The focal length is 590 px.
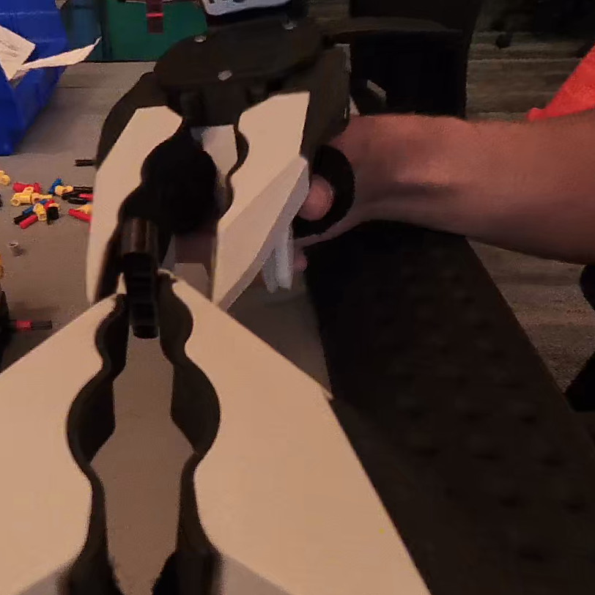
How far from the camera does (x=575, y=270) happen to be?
5.873ft

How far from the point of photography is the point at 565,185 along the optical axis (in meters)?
0.380

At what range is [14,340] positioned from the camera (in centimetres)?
30.4

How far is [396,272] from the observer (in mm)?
360

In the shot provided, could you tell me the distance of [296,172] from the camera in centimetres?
20.7

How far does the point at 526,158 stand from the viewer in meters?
0.374

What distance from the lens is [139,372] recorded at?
0.973 feet

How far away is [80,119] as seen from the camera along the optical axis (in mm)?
576

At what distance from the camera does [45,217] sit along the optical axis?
1.345 ft
